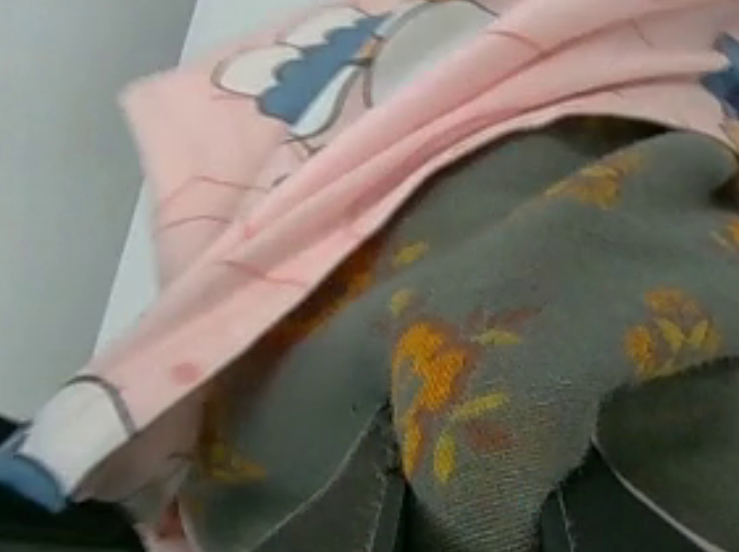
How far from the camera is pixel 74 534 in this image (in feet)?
0.567

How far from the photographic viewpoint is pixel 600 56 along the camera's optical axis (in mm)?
170

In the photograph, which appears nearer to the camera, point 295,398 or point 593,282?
point 593,282

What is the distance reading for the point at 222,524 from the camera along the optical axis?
0.174 m

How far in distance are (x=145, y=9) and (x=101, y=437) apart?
2.169ft

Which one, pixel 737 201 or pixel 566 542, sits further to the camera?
pixel 737 201

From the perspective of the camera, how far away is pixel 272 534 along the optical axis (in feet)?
0.321

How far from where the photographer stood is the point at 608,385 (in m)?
0.116

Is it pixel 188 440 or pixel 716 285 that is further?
pixel 188 440

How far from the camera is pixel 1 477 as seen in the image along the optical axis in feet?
0.550

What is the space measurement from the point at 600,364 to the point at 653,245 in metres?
0.029

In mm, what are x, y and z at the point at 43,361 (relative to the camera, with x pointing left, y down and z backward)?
(218, 58, -731)

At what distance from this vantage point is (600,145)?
158mm

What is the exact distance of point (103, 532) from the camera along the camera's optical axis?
0.576 feet

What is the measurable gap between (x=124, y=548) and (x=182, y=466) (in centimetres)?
1.6

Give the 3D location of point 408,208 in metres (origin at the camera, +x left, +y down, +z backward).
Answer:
(-0.006, -0.010, -0.158)

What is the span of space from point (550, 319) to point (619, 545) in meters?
0.035

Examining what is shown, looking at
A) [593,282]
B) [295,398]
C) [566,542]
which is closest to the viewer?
[566,542]

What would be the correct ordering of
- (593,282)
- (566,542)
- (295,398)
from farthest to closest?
1. (295,398)
2. (593,282)
3. (566,542)

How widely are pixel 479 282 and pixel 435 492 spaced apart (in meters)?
0.032

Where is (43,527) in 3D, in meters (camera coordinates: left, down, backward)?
(0.051, 0.040, -0.171)

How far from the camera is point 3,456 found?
0.168 meters
